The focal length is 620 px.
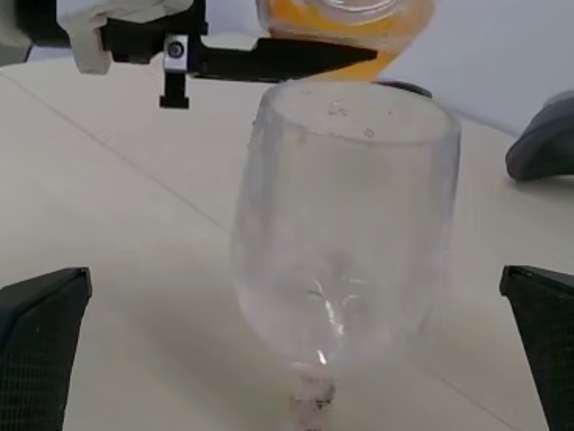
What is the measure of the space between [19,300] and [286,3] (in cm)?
16.2

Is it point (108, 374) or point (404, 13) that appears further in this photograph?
point (108, 374)

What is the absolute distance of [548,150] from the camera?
53.4 centimetres

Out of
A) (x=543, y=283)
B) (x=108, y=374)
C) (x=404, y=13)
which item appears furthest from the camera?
(x=108, y=374)

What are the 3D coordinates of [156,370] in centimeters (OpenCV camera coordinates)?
(-6.7, 8.1, 31.3)

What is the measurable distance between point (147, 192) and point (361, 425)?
0.845ft

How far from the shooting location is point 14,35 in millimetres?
225

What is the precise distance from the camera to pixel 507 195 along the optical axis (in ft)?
1.83

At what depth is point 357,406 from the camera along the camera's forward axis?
0.31 meters

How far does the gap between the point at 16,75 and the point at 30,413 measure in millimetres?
679

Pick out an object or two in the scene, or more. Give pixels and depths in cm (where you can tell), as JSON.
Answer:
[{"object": "orange drink", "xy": [343, 28], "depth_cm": 21.5}, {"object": "wine glass", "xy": [336, 230]}]

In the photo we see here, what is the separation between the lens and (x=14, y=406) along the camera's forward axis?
2.69 inches

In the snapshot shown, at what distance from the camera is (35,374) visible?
75mm

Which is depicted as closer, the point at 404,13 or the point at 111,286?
the point at 404,13

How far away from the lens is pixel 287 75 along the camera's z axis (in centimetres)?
22.9

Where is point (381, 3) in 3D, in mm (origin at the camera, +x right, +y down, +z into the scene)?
(31, -70, 209)

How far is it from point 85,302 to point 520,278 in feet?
0.24

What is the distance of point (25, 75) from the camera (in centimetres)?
67.3
